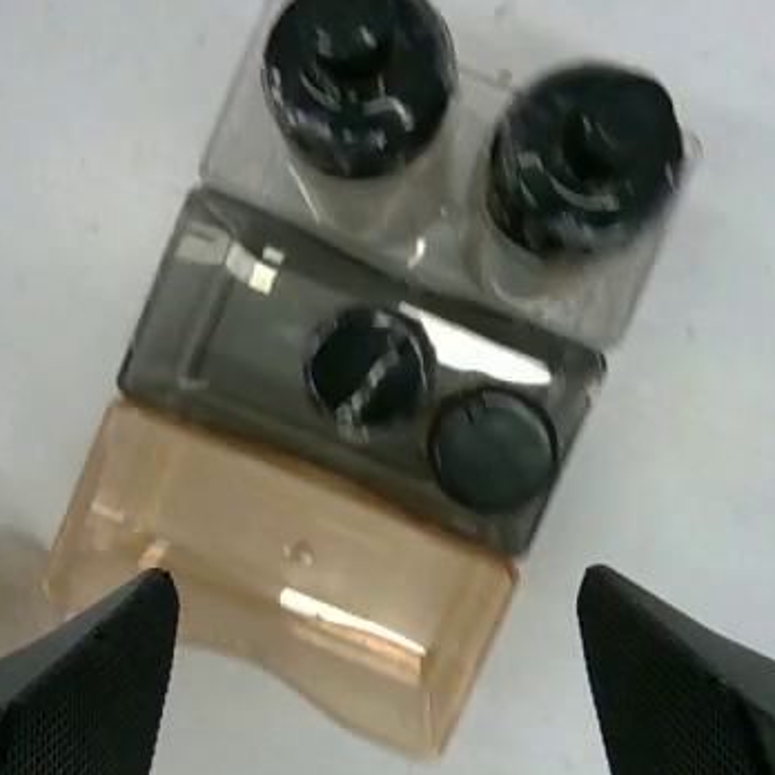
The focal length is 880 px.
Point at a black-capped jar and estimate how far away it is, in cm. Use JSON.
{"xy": [357, 59], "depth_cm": 22.9}
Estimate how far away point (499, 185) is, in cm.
26.1
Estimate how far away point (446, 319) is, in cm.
31.7
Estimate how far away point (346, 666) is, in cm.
38.1
